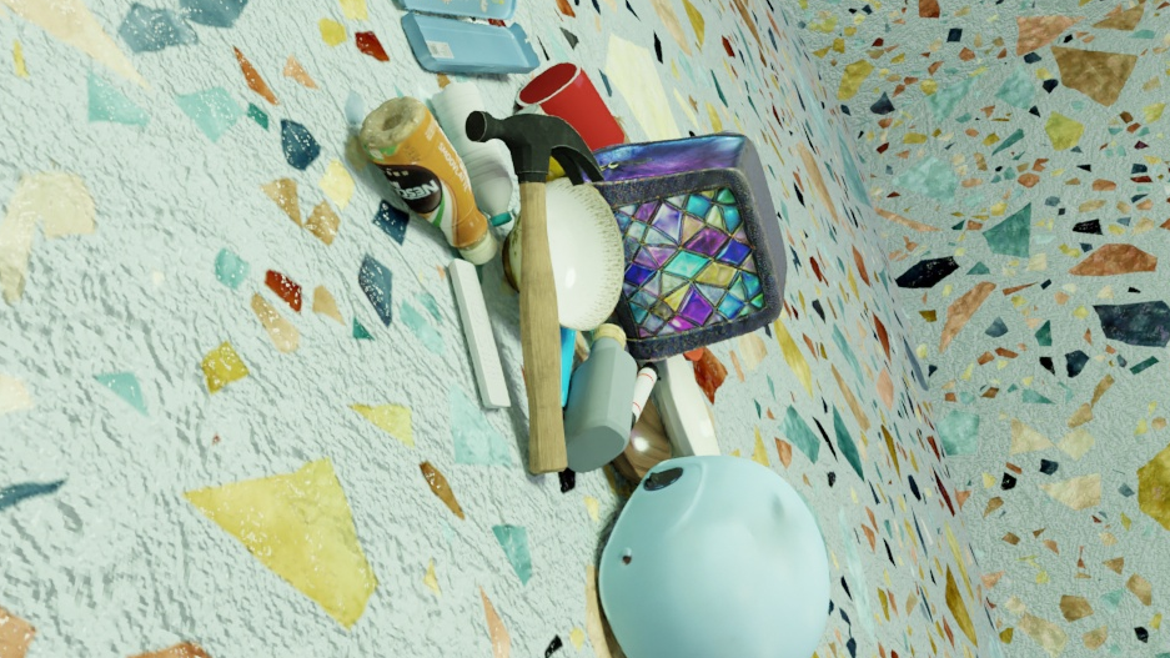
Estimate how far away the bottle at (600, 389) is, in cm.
107.6
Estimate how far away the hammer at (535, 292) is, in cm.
98.8
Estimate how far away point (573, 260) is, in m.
1.04
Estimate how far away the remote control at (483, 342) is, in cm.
96.5
